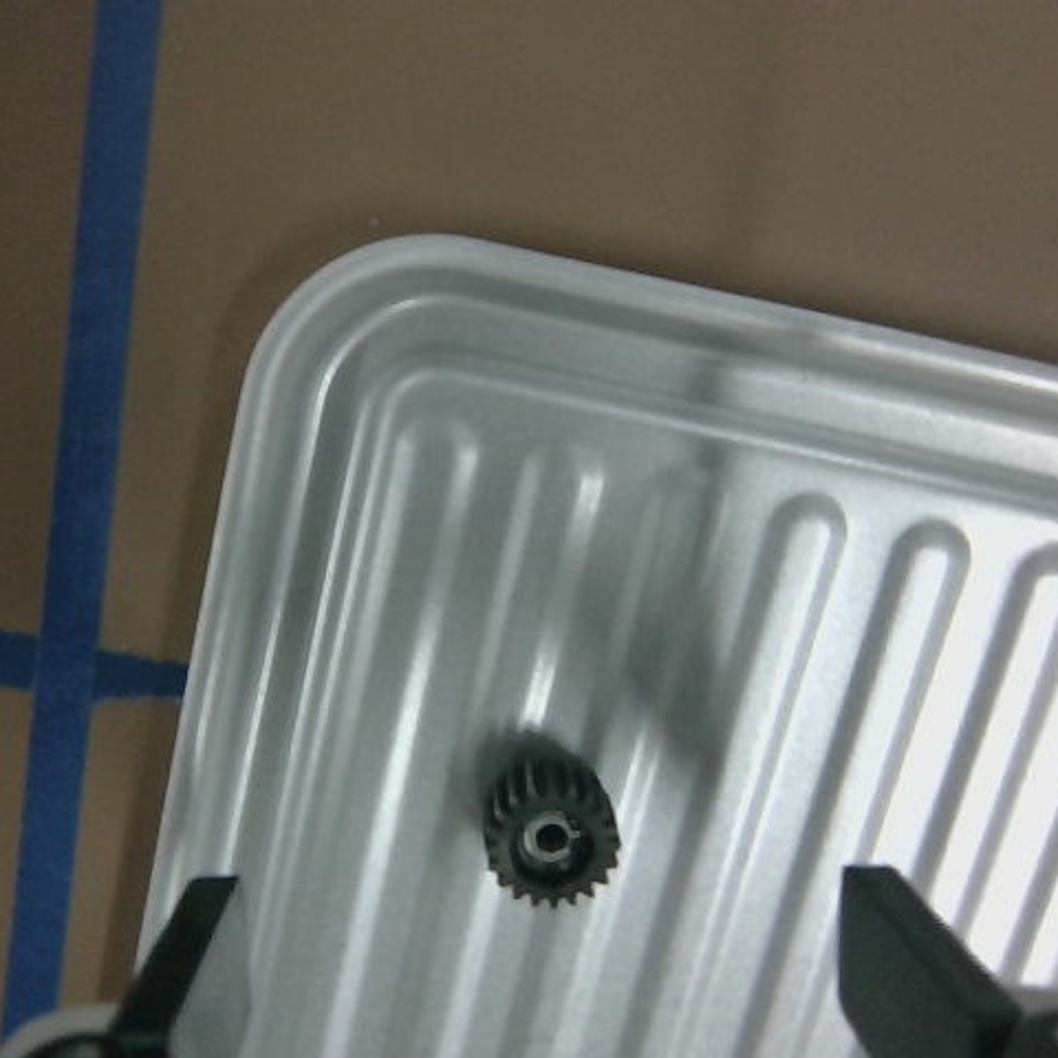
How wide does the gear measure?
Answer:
around 20mm
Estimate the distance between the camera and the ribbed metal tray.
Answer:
around 164mm
